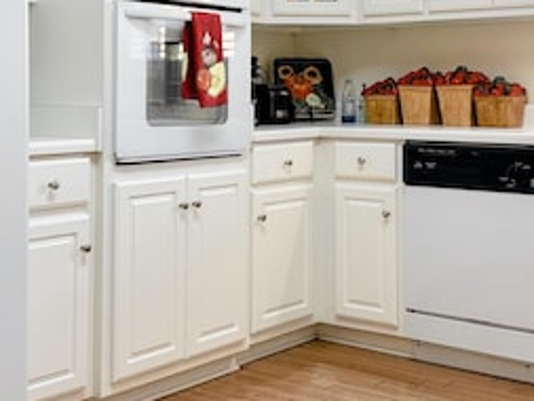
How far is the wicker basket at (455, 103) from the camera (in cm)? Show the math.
Endpoints: (455, 83), (455, 127)
Actual size ≈ 18.5 cm
Size in pixels = 127 - 83 = 44 px
Focal length ≈ 970 px
Depth = focal length * actual size / size in pixels = 970 * 18.5 / 44 = 407.8 cm
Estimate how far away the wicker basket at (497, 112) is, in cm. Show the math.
Endpoints: (474, 112), (525, 112)
Actual size ≈ 21.0 cm
Size in pixels = 525 - 474 = 51 px
Depth = focal length * actual size / size in pixels = 970 * 21.0 / 51 = 399.4 cm
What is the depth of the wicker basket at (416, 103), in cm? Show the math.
Endpoints: (418, 84), (418, 126)
Actual size ≈ 18.1 cm
Size in pixels = 126 - 84 = 42 px
Depth = focal length * actual size / size in pixels = 970 * 18.1 / 42 = 418.0 cm
